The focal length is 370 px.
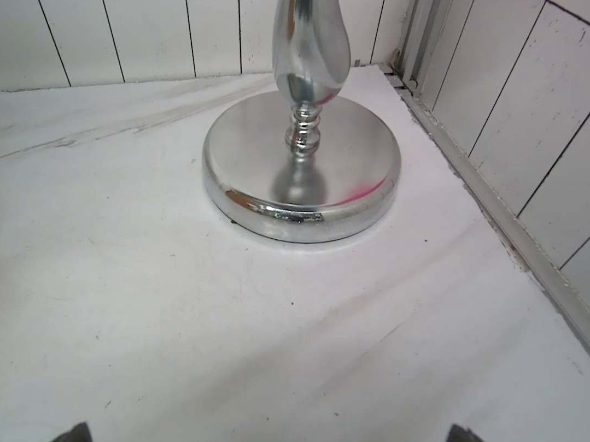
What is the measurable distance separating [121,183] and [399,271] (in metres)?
0.207

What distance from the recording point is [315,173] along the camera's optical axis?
25.9 centimetres

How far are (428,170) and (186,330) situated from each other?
8.64 inches

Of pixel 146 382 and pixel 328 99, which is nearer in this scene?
pixel 146 382

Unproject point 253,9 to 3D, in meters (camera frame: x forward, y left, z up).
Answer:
(0.384, 0.044, 0.200)

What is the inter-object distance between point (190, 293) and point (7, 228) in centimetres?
13.8

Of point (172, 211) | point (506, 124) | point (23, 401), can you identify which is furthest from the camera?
point (506, 124)

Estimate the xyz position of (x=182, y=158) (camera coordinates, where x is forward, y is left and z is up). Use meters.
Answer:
(0.293, 0.092, 0.047)

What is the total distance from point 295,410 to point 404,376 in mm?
59

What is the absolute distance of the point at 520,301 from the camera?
22.5 cm

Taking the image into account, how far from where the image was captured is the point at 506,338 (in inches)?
8.17

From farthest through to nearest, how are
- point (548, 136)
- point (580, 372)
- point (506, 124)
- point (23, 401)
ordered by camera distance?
1. point (506, 124)
2. point (548, 136)
3. point (580, 372)
4. point (23, 401)

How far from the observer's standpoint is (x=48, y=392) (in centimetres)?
16.7

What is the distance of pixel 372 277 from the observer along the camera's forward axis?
22.8 cm

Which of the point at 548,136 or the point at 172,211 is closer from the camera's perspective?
the point at 172,211

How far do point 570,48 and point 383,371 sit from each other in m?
0.253

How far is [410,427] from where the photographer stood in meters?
0.171

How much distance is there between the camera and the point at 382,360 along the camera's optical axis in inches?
7.58

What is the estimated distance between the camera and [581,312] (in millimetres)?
265

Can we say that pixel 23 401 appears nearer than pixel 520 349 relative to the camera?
Yes

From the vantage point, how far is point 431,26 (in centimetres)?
41.0

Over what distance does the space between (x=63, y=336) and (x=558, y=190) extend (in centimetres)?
35.7

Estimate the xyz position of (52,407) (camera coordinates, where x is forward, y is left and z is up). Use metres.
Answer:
(0.162, 0.116, -0.083)
